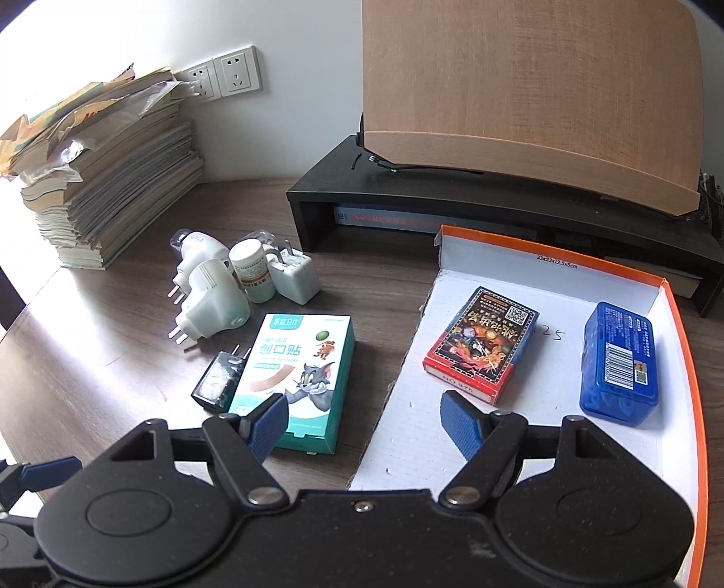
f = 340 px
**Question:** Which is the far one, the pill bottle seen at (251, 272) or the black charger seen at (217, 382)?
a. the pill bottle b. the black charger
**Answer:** a. the pill bottle

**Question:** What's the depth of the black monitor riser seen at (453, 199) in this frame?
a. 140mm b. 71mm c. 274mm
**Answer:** c. 274mm

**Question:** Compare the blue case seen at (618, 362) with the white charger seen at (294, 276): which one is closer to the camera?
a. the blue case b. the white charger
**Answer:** a. the blue case

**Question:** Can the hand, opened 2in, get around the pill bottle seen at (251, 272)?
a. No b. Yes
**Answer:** b. Yes

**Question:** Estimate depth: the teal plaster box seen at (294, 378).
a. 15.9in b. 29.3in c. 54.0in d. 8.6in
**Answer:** d. 8.6in

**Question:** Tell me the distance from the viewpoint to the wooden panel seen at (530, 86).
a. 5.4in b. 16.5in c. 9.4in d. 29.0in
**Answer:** c. 9.4in

